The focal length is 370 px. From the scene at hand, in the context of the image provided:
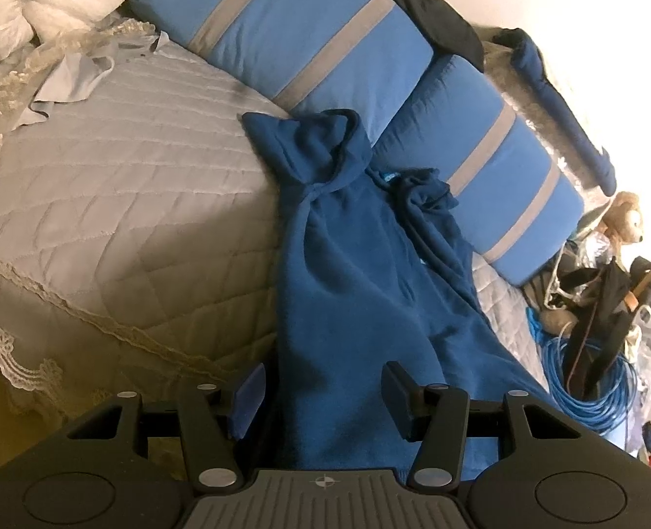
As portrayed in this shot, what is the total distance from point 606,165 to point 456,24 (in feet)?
1.742

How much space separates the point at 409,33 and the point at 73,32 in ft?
1.830

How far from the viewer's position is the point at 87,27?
1.089 ft

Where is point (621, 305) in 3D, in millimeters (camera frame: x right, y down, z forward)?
(837, 100, 766)

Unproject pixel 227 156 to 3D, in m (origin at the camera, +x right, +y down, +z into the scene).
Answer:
(-0.118, -0.131, 0.413)

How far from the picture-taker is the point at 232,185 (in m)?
0.383

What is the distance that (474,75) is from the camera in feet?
2.009

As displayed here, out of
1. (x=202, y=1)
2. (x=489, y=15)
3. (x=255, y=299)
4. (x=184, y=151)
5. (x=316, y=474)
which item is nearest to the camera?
(x=316, y=474)

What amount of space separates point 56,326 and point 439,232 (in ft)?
1.818

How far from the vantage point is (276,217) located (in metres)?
0.397

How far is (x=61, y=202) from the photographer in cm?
23.4

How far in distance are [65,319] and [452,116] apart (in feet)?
2.257

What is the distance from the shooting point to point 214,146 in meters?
0.409

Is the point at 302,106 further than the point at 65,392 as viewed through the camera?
Yes

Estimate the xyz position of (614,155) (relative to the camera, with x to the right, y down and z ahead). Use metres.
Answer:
(0.974, -0.389, 0.895)

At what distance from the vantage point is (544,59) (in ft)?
2.036

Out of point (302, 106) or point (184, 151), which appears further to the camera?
point (302, 106)

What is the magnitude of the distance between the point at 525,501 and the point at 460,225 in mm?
751

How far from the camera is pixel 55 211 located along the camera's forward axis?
22.7 cm

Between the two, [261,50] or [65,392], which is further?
[261,50]

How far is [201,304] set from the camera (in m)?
0.273

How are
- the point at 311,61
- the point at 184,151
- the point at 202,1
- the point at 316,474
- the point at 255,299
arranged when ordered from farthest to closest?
the point at 311,61 → the point at 202,1 → the point at 184,151 → the point at 255,299 → the point at 316,474

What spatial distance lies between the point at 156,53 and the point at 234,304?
44.5 centimetres
